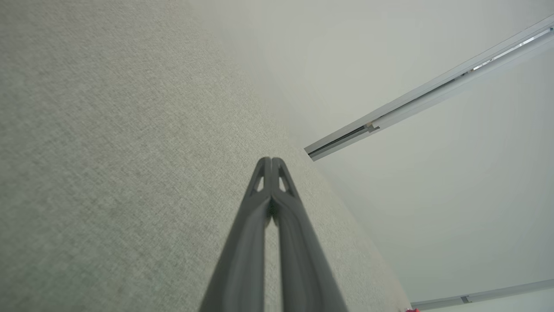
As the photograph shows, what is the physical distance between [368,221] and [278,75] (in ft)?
2.272

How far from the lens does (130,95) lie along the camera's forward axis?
0.556 feet

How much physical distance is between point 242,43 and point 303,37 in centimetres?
18.4

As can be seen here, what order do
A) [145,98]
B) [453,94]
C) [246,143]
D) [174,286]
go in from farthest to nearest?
1. [453,94]
2. [246,143]
3. [145,98]
4. [174,286]

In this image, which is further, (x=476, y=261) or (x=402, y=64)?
(x=476, y=261)

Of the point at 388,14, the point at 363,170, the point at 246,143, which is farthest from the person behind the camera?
the point at 363,170

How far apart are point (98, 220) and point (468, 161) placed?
936mm

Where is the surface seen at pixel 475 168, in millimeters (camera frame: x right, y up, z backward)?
(670, -65, -692)

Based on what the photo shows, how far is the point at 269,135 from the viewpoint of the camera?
33.7cm

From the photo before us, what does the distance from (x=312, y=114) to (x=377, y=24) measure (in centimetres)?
30.5

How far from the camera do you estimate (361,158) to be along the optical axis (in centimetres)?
76.6

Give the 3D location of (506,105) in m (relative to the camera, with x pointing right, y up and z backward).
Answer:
(0.676, 0.128, -0.590)

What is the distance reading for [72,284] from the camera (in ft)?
0.322

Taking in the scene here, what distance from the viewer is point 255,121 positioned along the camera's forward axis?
1.050ft

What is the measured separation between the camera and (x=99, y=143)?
136 millimetres

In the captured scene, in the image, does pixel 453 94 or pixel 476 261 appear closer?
pixel 453 94

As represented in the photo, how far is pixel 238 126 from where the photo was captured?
10.73 inches

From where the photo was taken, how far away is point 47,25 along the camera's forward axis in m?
0.142

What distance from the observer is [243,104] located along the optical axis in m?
0.316

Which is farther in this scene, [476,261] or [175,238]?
[476,261]

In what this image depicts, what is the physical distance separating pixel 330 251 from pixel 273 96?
1.715 feet

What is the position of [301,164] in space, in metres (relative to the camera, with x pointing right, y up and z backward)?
(0.045, -0.028, -0.382)

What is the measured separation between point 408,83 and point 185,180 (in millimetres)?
677
